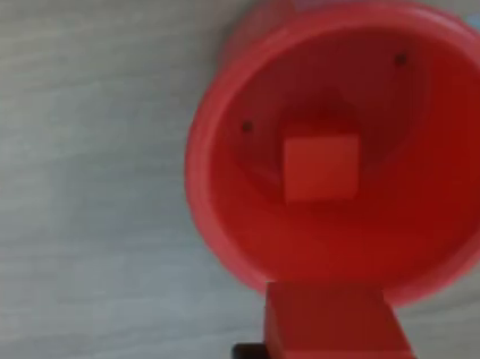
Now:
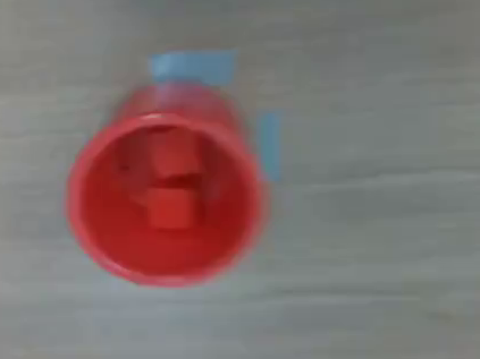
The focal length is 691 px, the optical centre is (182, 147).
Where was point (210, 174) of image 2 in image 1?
[375, 118]
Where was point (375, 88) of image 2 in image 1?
out of view
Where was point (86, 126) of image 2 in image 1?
[185, 63]
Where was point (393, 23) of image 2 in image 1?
out of view
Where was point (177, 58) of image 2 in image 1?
out of view
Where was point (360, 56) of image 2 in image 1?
out of view
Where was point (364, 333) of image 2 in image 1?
out of view
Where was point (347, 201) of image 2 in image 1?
out of view
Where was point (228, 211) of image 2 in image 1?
[424, 166]
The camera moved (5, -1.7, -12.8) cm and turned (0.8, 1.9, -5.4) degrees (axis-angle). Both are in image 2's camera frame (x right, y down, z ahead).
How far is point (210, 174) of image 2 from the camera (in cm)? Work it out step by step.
In image 1: (375, 118)
Lens distortion: small
Without the rotation = (375, 118) rotated by (-0.8, -1.9, 5.4) degrees = (352, 145)
Parallax in x = 352 - 210 = 142 px
Pixels from centre = 352 - 182 = 170 px
Depth = (focal length * move right - pixels from centre * move ahead) / parallax = (691 * 5 - 170 * (-12.8)) / 142 = (3455 - (-2176)) / 142 = 5631 / 142 = 39.7 cm
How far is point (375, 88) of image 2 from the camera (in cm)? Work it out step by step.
In image 1: out of view, so can't triangulate
Depth by eye ~ 38.1 cm
